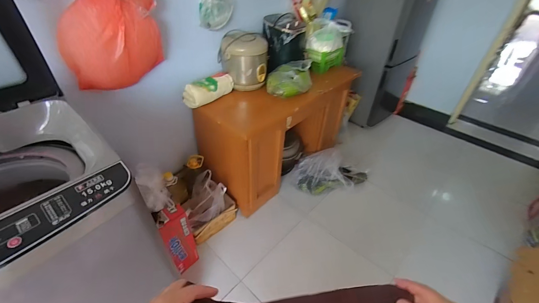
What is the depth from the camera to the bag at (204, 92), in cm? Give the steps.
Edges: (182, 100), (232, 79)
Physical size across the view ≈ 29.4 cm
Size in the image = √((232 − 182)² + (100 − 79)²) = 54 px
Focal length ≈ 250 px
Depth = focal length × physical size ÷ size in the image = 250 × 29.4 ÷ 54 = 136.1 cm
